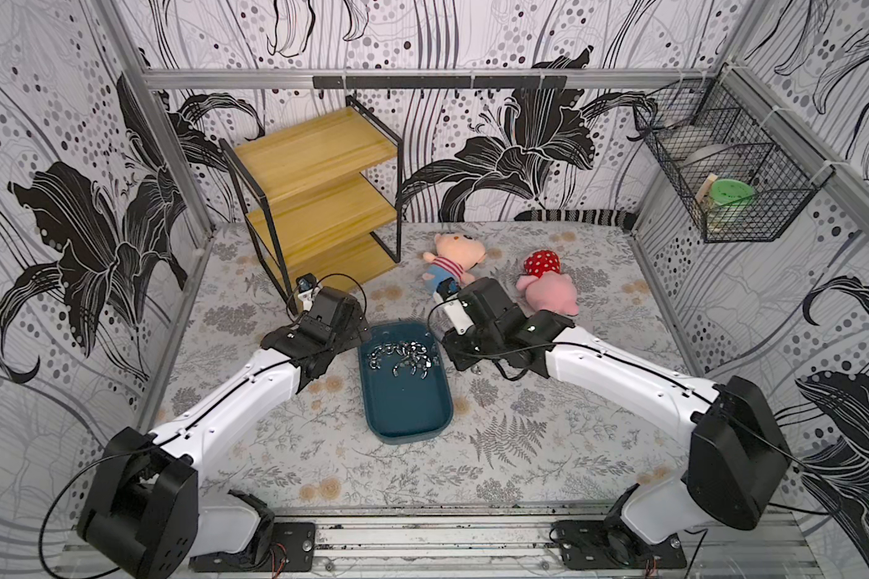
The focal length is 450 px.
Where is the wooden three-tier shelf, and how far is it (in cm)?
(322, 195), 107.1 cm
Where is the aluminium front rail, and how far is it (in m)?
(366, 545), 0.768 m
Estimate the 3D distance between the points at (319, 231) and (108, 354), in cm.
47.1
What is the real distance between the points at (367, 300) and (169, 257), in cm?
49.4
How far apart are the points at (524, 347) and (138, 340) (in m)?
0.816
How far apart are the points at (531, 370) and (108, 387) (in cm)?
79.1
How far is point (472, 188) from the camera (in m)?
1.195
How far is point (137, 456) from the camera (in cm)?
45.9
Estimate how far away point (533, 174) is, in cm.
115.9
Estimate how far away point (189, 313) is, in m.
1.069
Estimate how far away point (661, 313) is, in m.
1.055
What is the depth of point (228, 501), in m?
0.621
